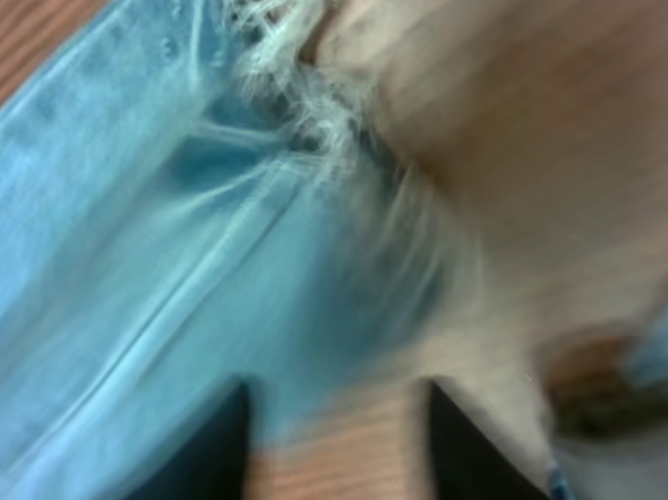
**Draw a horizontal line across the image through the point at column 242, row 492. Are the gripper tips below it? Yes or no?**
no

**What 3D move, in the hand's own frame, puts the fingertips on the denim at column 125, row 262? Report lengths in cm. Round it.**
left 8 centimeters / down 2 centimeters / forward 9 centimeters

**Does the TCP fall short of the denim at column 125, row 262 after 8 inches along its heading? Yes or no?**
no

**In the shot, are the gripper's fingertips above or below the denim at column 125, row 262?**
below

